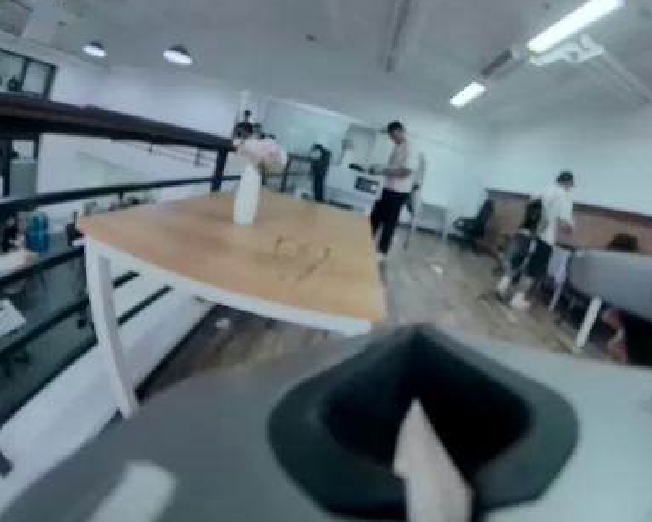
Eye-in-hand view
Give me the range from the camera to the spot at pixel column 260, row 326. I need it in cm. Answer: Roughly 164.6 centimetres.
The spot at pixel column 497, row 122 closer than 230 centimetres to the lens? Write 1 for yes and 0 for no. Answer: 0
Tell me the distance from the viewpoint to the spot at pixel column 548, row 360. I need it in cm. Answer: Roughly 5.9 centimetres.
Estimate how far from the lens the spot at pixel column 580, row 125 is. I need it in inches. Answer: Roughly 85.1 inches.
